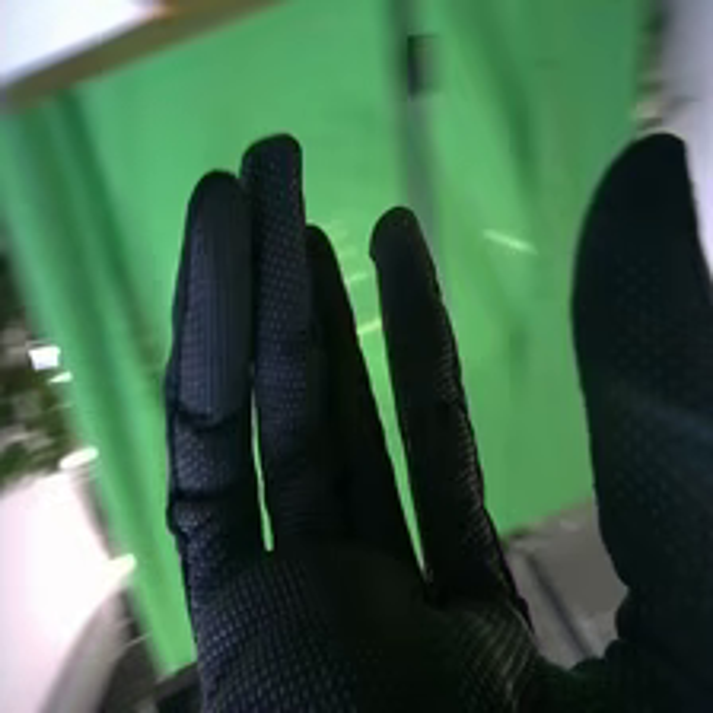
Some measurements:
How far does the spot at (141, 100) lie from the point of view of this shot?
=> 1007 mm.
What's the depth of the spot at (144, 224) in this frame?
=> 1058 mm.
Determine whether the spot at (112, 205) is positioned at a distance of less than 570 mm from the camera.
=> No.
